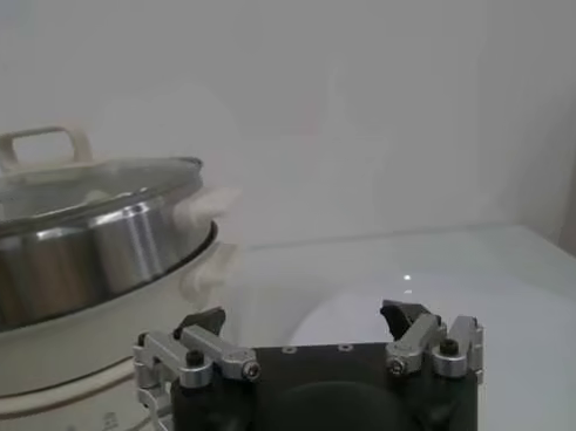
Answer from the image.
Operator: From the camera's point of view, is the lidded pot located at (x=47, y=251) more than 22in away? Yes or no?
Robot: No
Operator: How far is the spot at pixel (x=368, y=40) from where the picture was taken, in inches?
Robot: The depth is 25in.
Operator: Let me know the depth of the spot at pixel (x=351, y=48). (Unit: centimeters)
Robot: Estimated at 65cm.
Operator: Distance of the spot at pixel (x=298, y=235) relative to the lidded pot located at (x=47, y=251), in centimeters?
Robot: Around 54cm.
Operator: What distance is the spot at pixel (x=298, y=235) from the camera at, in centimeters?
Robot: Close to 77cm.
